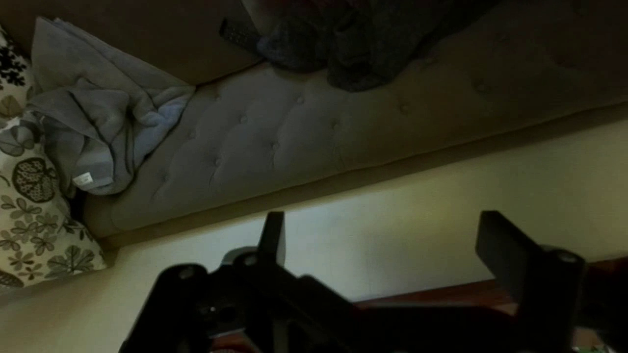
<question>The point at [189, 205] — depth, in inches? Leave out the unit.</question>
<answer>36.2</answer>
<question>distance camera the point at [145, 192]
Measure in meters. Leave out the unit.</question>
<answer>0.944</answer>
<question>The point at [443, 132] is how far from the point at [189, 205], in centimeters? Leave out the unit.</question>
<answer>63.8</answer>
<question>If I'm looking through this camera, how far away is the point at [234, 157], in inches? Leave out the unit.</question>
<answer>35.1</answer>
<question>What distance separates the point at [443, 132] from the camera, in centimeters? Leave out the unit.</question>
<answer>76.7</answer>
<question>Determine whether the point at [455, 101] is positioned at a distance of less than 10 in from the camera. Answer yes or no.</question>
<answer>No.</answer>
